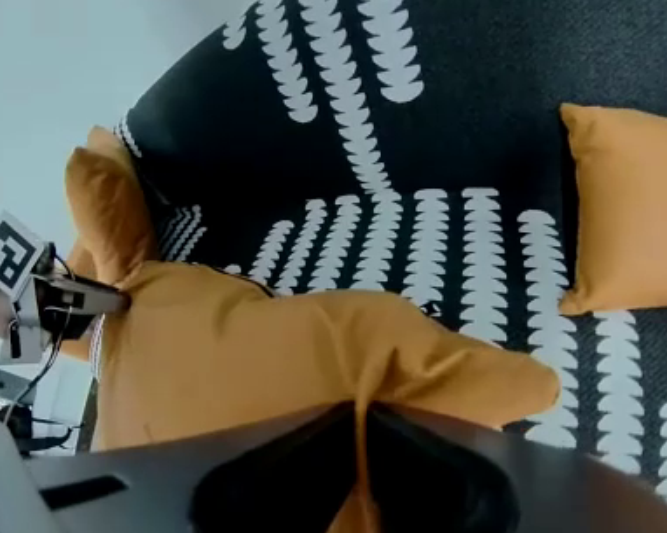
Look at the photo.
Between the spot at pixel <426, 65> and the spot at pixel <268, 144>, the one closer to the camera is the spot at pixel <426, 65>.
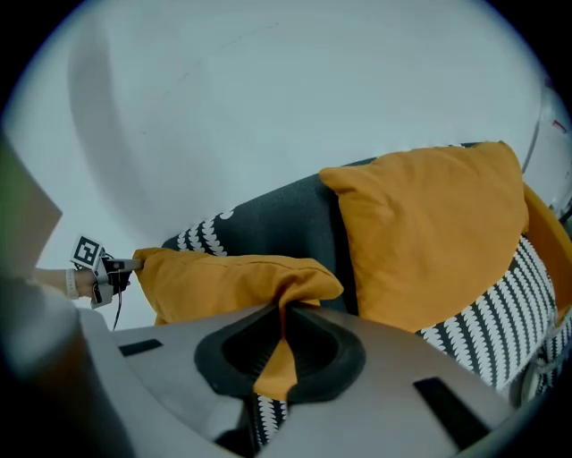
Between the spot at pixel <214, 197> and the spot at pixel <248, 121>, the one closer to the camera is the spot at pixel <248, 121>.
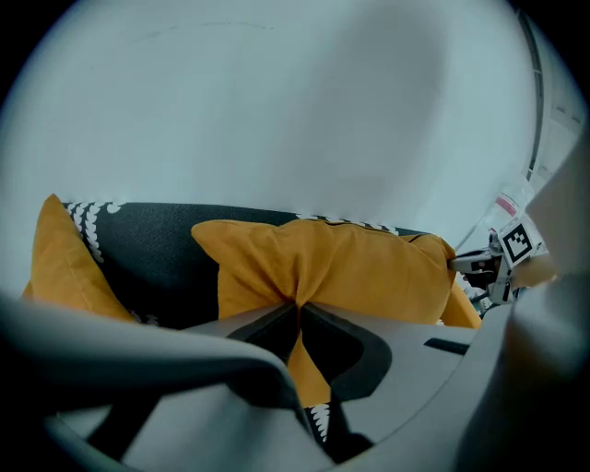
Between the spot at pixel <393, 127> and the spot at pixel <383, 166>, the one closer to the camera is the spot at pixel <393, 127>.
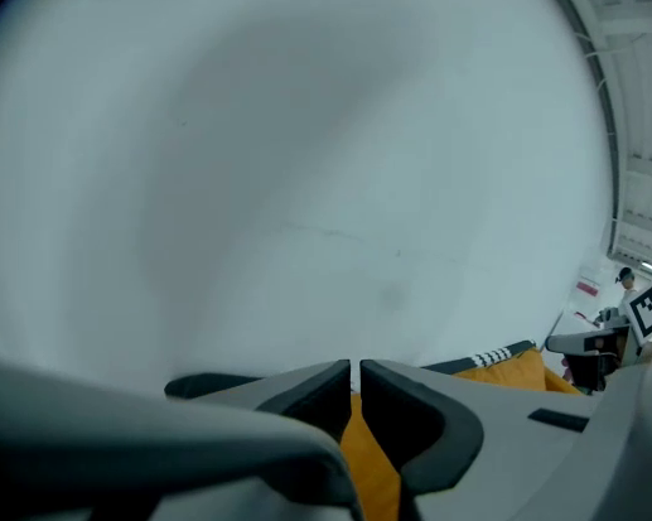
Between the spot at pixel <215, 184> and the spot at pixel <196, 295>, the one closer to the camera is the spot at pixel <215, 184>.
